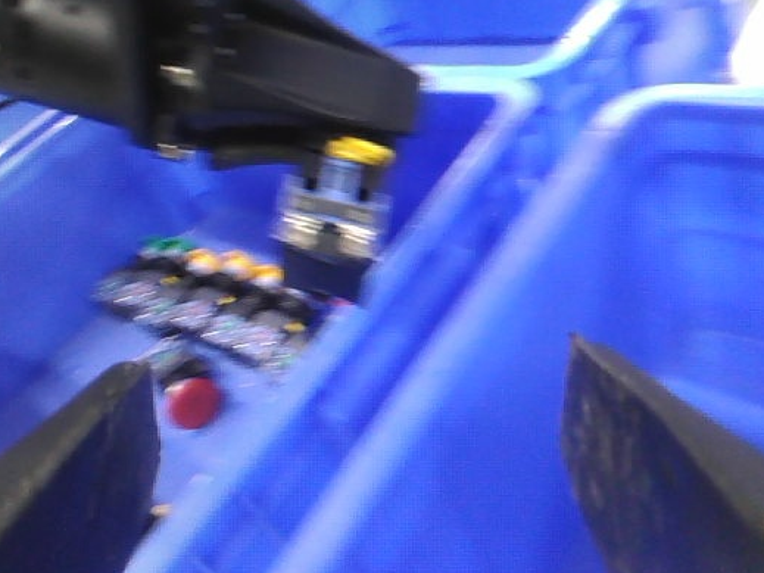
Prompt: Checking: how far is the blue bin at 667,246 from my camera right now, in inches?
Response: 14.1 in.

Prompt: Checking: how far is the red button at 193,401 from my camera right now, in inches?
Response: 19.4 in.

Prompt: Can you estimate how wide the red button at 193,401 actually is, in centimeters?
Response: 3.5 cm.

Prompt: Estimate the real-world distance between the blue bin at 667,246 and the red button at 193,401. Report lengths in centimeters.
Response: 31.7 cm.

